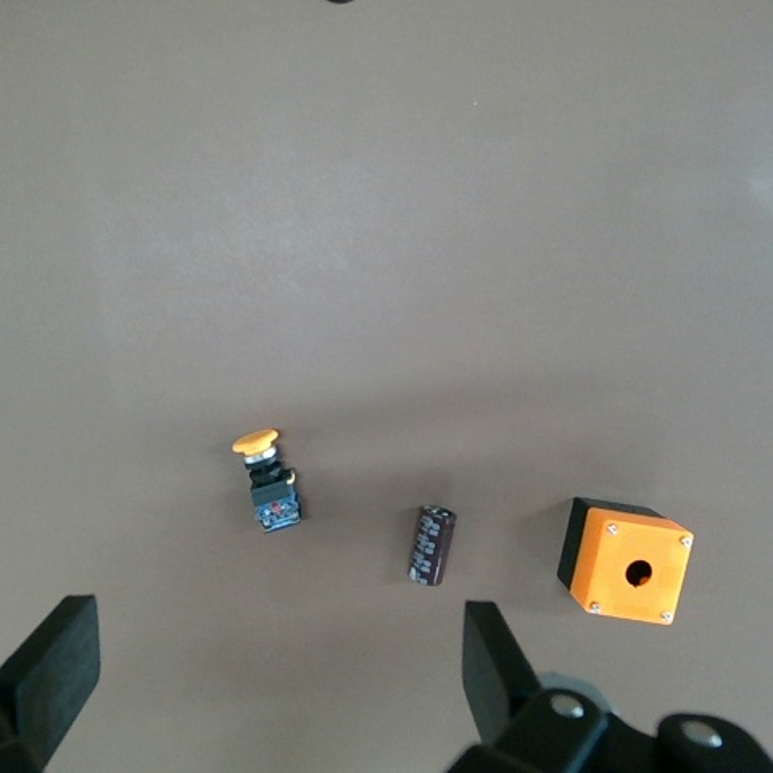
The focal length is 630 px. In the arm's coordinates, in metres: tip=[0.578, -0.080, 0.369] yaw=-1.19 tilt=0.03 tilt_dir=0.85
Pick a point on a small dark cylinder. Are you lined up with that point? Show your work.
Small dark cylinder: at (432, 545)
Going straight down, the gripper lands at: (316, 418)
Error right in the picture ≈ 0.096 m
Error up in the picture ≈ -0.104 m
Picture right, in the arm's axes = (cos(yaw), sin(yaw)) = (cos(-1.19), sin(-1.19)) = (0.372, -0.928)
Picture up, in the arm's axes = (-sin(yaw), cos(yaw)) = (0.928, 0.372)
Move = error right · picture right + error up · picture up = 0.096 · (0.372, -0.928) + (-0.104) · (0.928, 0.372) = (-0.061, -0.128) m
New position = tip + move = (0.578, -0.080) + (-0.061, -0.128) = (0.517, -0.208) m
Distance to move = √((-0.061)² + (-0.128)²) = 0.142 m
Lined up (within 0.02 m)? 0.142 ≥ 0.02, so no
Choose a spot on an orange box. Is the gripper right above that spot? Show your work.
Orange box: at (627, 564)
Going straight down, the gripper lands at: (316, 418)
Error right in the picture ≈ 0.243 m
Error up in the picture ≈ -0.109 m
Picture right, in the arm's axes = (cos(yaw), sin(yaw)) = (cos(-1.19), sin(-1.19)) = (0.372, -0.928)
Picture up, in the arm's axes = (-sin(yaw), cos(yaw)) = (0.928, 0.372)
Move = error right · picture right + error up · picture up = 0.243 · (0.372, -0.928) + (-0.109) · (0.928, 0.372) = (-0.011, -0.266) m
New position = tip + move = (0.578, -0.080) + (-0.011, -0.266) = (0.567, -0.346) m
Distance to move = √((-0.011)² + (-0.266)²) = 0.266 m
Lined up (within 0.02 m)? 0.266 ≥ 0.02, so no
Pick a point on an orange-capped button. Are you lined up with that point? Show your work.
Orange-capped button: at (266, 477)
Going straight down, the gripper lands at: (316, 418)
Error right in the picture ≈ -0.041 m
Error up in the picture ≈ -0.045 m
Picture right, in the arm's axes = (cos(yaw), sin(yaw)) = (cos(-1.19), sin(-1.19)) = (0.372, -0.928)
Picture up, in the arm's axes = (-sin(yaw), cos(yaw)) = (0.928, 0.372)
Move = error right · picture right + error up · picture up = -0.041 · (0.372, -0.928) + (-0.045) · (0.928, 0.372) = (-0.057, 0.021) m
New position = tip + move = (0.578, -0.080) + (-0.057, 0.021) = (0.521, -0.059) m
Distance to move = √((-0.057)² + 0.021²) = 0.061 m
Lined up (within 0.02 m)? 0.061 ≥ 0.02, so no
